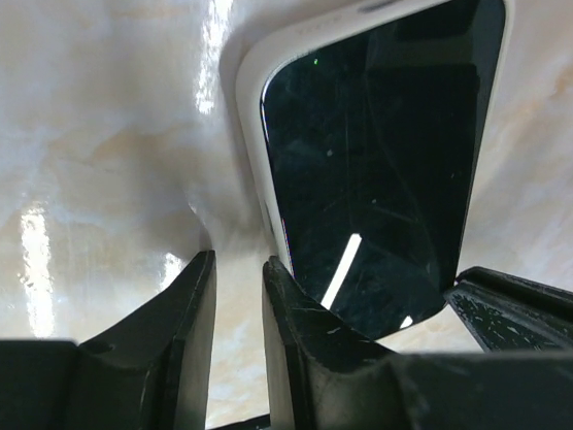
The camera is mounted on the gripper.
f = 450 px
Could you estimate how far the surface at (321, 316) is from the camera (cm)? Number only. 9.4
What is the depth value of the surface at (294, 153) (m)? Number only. 0.120
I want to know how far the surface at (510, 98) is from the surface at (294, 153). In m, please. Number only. 0.090
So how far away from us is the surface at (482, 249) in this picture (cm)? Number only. 23.2
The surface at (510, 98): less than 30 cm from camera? yes
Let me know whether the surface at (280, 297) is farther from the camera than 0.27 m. no
